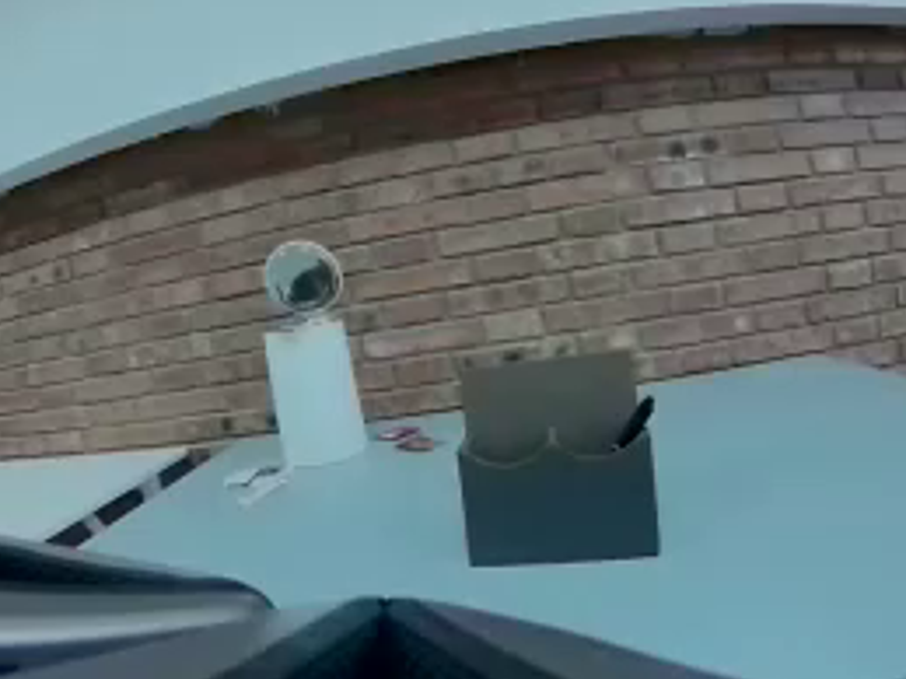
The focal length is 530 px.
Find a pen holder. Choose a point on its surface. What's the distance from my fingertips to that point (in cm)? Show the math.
Where the fingertips would meet: pixel (349, 597), depth ≈ 10.7 cm
Pen holder: pixel (561, 456), depth ≈ 39.9 cm
Forward = object depth - fingertip depth = 39.9 - 10.7 = 29.2 cm
Right of the fingertips ≈ 14.8 cm
Down from the fingertips ≈ 3.2 cm
Total distance = sqrt(forward^2 + right^2 + down^2) = sqrt(29.2^2 + 14.8^2 + 3.2^2) = 32.9 cm
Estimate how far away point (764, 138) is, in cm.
83.7
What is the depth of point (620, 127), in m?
0.884
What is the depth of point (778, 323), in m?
0.869
